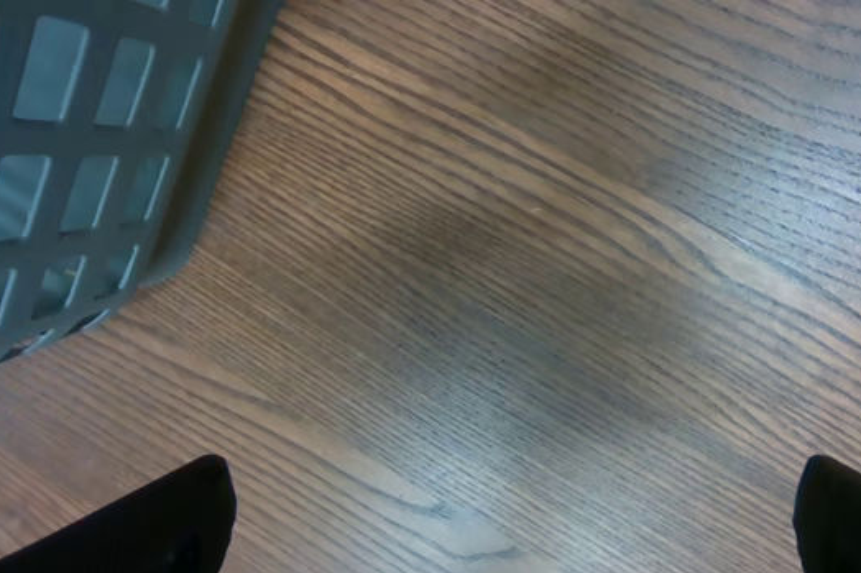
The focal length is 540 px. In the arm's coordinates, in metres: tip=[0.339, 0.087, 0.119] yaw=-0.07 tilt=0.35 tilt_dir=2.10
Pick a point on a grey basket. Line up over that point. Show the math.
Grey basket: at (71, 79)
Spot straight below the gripper: (567, 329)
Gap right in the picture ≈ -0.122 m
Gap up in the picture ≈ 0.081 m
Picture right, in the arm's axes = (cos(yaw), sin(yaw)) = (cos(-0.07), sin(-0.07)) = (0.998, -0.070)
Picture up, in the arm's axes = (-sin(yaw), cos(yaw)) = (0.070, 0.998)
Move = gap right × picture right + gap up × picture up = -0.122 × (0.998, -0.070) + 0.081 × (0.070, 0.998) = (-0.116, 0.089) m
Goal = tip + move = (0.339, 0.087) + (-0.116, 0.089) = (0.223, 0.176) m
Length of the move = √((-0.116)² + 0.089²) = 0.146 m
Lined up already (within 0.02 m)? 0.146 ≥ 0.02, so no
